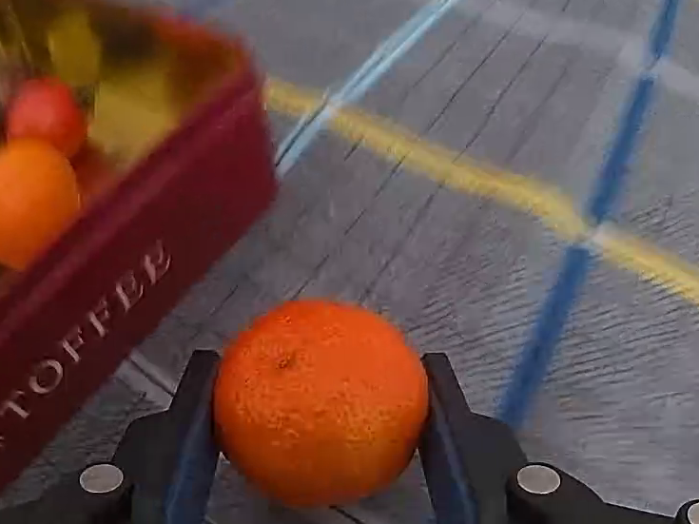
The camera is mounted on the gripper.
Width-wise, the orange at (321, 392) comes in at 3.8 cm.
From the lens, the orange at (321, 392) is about 9.5 cm away.
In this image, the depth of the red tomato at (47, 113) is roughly 18.7 cm.
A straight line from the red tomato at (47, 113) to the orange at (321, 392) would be 14.8 cm long.
